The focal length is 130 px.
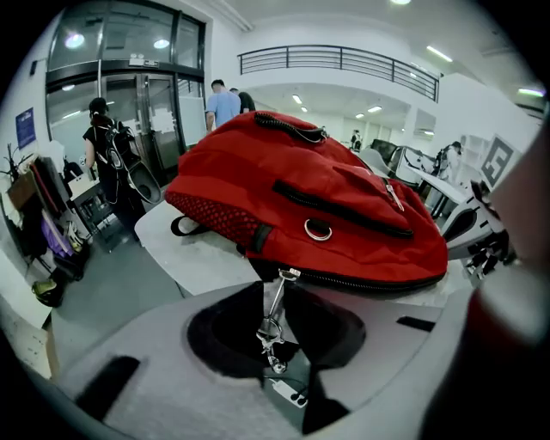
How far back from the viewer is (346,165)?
142 mm

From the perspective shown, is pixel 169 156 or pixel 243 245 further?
pixel 169 156

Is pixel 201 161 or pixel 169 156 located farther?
pixel 169 156

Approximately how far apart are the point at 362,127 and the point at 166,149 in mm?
5708

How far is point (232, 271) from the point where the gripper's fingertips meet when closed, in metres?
0.05

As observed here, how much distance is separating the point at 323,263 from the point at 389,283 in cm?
7.4

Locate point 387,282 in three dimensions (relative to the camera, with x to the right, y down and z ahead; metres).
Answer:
(0.111, 0.062, 0.097)

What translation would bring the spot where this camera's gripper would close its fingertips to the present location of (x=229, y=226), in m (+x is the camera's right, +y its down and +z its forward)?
(-0.050, -0.047, 0.007)

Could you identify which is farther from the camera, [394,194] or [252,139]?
[394,194]

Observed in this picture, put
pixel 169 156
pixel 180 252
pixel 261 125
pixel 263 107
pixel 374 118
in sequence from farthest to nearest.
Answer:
pixel 263 107, pixel 374 118, pixel 169 156, pixel 180 252, pixel 261 125

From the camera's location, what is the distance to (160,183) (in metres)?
2.13

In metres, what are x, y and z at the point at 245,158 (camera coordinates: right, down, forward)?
(-0.028, -0.059, 0.118)

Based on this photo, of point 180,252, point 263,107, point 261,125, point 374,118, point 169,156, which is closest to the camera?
point 261,125

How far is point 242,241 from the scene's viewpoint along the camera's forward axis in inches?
4.63

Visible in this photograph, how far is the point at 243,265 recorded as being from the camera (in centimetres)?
12.9

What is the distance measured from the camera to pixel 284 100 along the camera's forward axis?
3.62m

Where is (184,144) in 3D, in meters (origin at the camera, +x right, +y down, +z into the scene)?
(-2.031, -1.691, 2.344)

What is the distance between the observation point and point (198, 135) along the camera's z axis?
8.780ft

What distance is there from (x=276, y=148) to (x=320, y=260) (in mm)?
116

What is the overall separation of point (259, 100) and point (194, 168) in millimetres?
5661

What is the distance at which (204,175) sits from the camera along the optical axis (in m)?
0.13

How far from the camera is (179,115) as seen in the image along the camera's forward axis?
195.1 cm

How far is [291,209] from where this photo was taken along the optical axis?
132 millimetres

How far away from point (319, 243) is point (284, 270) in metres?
0.04

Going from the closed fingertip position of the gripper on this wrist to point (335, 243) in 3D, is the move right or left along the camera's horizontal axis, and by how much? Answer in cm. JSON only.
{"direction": "right", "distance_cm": 5.5}

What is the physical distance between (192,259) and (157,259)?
0.170 feet
